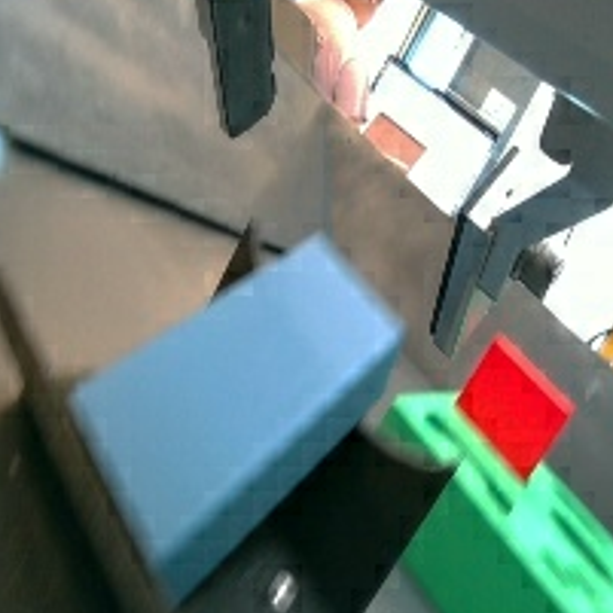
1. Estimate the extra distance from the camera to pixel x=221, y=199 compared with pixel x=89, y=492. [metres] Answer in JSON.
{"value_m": 0.35}
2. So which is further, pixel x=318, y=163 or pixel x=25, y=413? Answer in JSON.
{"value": "pixel x=318, y=163"}
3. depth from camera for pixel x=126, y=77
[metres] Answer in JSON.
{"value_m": 0.38}
